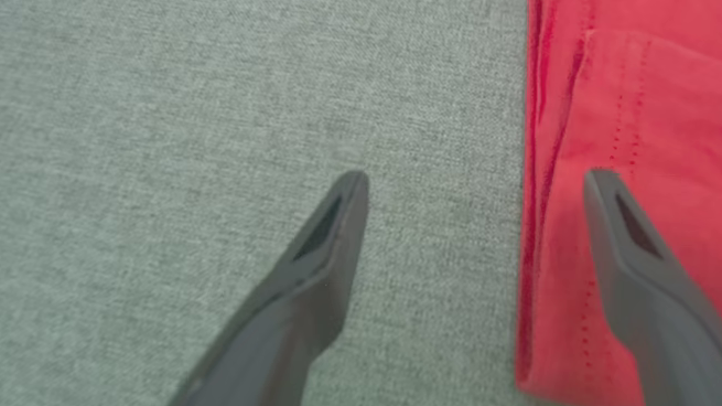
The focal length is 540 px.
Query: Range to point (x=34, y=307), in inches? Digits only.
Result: 5.3
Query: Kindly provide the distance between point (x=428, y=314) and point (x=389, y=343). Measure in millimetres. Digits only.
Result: 10
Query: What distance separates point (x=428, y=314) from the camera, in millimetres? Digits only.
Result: 122
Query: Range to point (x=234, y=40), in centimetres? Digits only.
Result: 15.9
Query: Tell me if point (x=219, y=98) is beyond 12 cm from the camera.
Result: Yes
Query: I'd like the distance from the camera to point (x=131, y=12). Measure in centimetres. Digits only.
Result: 16.7
